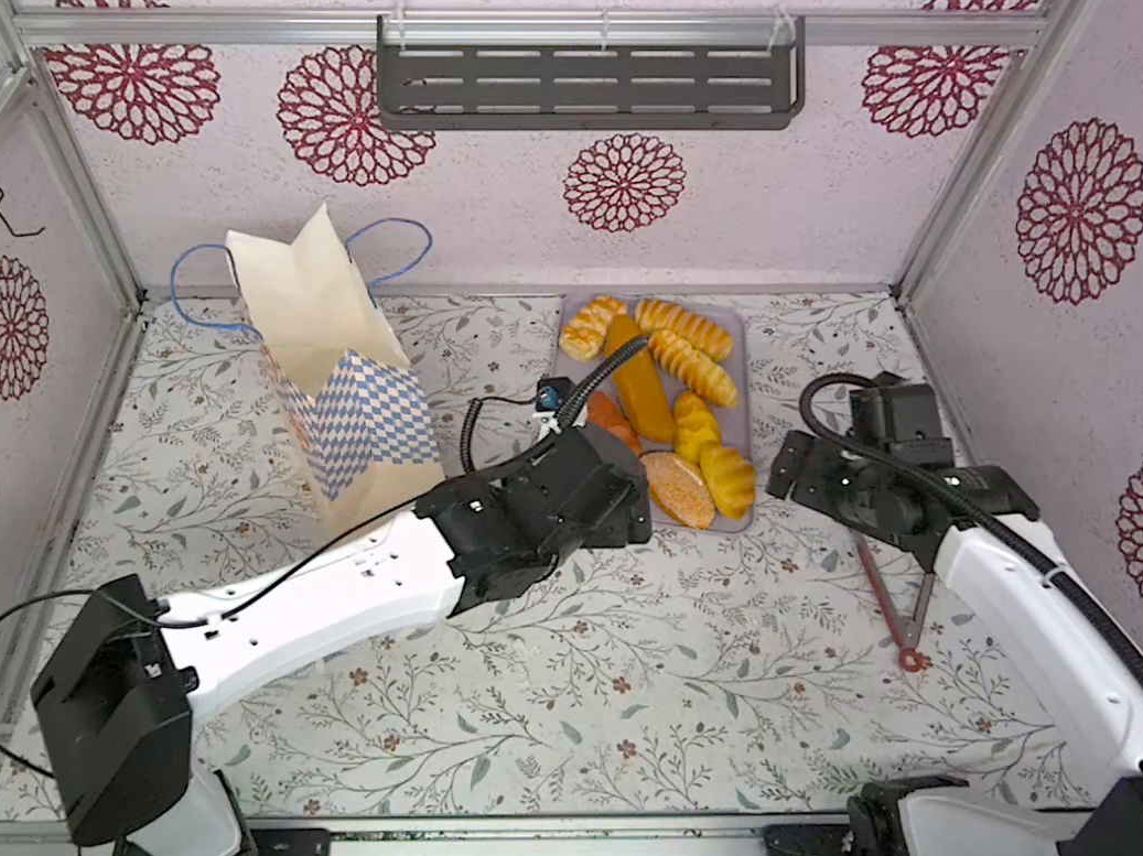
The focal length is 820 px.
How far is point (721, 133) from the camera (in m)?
1.094
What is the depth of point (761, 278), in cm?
128.0
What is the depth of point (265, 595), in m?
0.473
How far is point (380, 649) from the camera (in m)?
0.892
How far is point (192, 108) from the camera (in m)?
1.044
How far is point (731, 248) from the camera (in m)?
1.250
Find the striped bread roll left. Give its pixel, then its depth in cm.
(583, 337), 112.8 cm
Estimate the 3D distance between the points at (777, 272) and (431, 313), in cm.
54.2
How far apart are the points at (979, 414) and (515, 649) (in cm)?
74.5
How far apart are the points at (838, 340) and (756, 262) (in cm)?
17.5
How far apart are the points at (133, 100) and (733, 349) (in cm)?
85.8
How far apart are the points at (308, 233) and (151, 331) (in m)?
0.408
